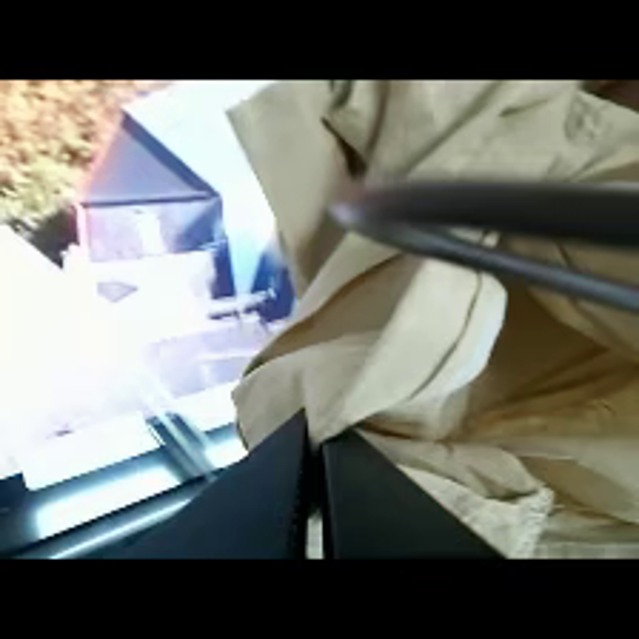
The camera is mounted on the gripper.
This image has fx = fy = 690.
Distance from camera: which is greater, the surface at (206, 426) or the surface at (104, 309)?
surface at (206, 426)

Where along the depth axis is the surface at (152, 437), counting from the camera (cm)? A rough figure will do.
28

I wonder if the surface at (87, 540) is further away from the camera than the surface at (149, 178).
yes

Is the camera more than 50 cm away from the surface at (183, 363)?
no

